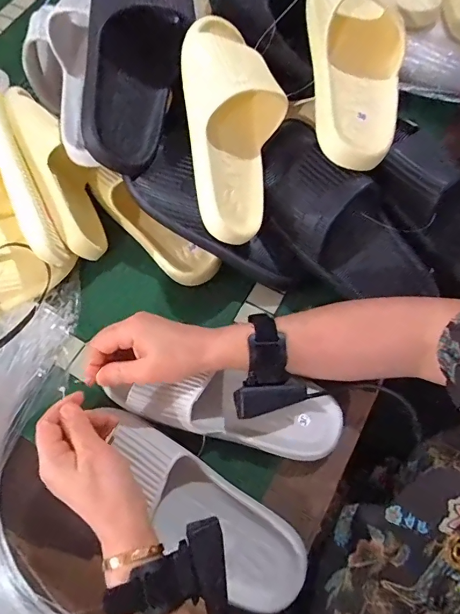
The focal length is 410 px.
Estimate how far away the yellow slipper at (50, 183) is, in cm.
53.2
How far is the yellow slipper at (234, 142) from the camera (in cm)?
46.1
